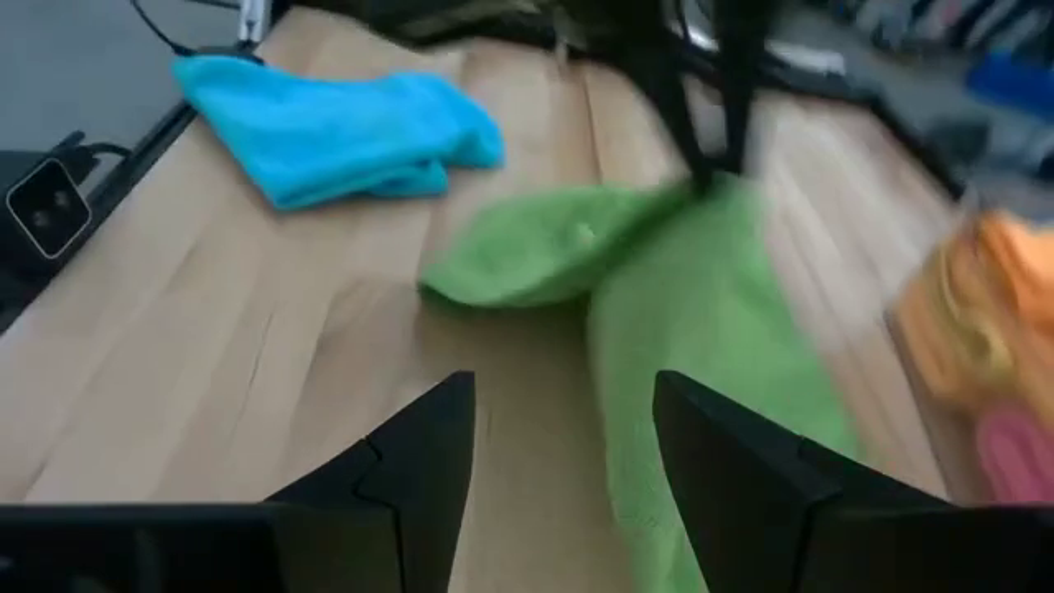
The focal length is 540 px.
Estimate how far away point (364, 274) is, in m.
0.341
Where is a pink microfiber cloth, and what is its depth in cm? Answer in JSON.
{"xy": [1015, 443], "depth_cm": 27.8}
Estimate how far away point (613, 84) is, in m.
0.609
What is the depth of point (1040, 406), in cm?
27.5
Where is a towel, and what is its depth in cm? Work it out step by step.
Position in the image: (326, 140)
Edges: (214, 130), (503, 154)
Size in the image = sqrt((503 - 214)**2 + (154 - 130)**2) = 290 px
True size ~ 21.5 cm
Distance = focal length * true size / size in the image = 540 * 21.5 / 290 = 40.0 cm
